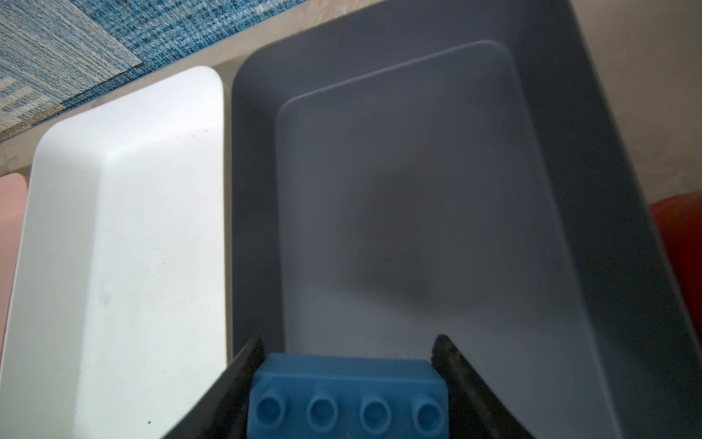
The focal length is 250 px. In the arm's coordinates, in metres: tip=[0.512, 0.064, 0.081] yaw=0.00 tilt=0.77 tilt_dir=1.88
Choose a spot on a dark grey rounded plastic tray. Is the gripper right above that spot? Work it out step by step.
Dark grey rounded plastic tray: at (258, 190)
Spot straight below the gripper: (371, 332)
Gap right in the picture: about -0.068 m
Gap up in the picture: about 0.082 m
Picture right, in the arm's axes = (cos(yaw), sin(yaw)) = (cos(0.00), sin(0.00)) = (1.000, 0.000)
Picture up, in the arm's axes = (-sin(yaw), cos(yaw)) = (0.000, 1.000)
Move = gap right * picture right + gap up * picture up = -0.068 * (1.000, 0.000) + 0.082 * (0.000, 1.000) = (-0.068, 0.082) m
Goal = tip + move = (0.512, 0.064) + (-0.068, 0.082) = (0.444, 0.146) m
Length of the move = sqrt((-0.068)^2 + 0.082^2) = 0.107 m
Lined up (within 0.02 m)? 0.107 >= 0.02, so no
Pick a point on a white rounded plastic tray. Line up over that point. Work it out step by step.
White rounded plastic tray: at (113, 266)
Spot straight below the gripper: (371, 332)
Gap right in the picture: about -0.221 m
Gap up in the picture: about 0.041 m
Picture right, in the arm's axes = (cos(yaw), sin(yaw)) = (cos(0.00), sin(0.00)) = (1.000, 0.000)
Picture up, in the arm's axes = (-sin(yaw), cos(yaw)) = (0.000, 1.000)
Move = gap right * picture right + gap up * picture up = -0.221 * (1.000, 0.000) + 0.041 * (0.000, 1.000) = (-0.221, 0.041) m
Goal = tip + move = (0.512, 0.064) + (-0.221, 0.041) = (0.291, 0.105) m
Length of the move = sqrt((-0.221)^2 + 0.041^2) = 0.225 m
Lined up already (within 0.02 m)? 0.225 >= 0.02, so no
